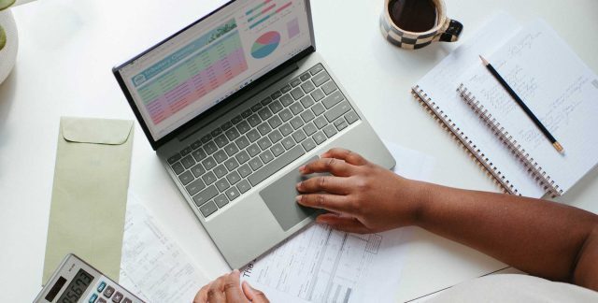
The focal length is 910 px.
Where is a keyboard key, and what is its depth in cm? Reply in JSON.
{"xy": [276, 165], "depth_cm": 131.8}
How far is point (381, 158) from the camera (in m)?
1.337
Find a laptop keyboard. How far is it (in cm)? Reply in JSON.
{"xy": [262, 140], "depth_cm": 132.2}
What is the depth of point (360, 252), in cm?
131.3
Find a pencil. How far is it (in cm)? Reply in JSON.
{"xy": [523, 106], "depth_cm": 134.7}
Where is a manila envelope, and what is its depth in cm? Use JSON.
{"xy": [89, 194], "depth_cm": 129.7}
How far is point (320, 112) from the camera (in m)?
1.341
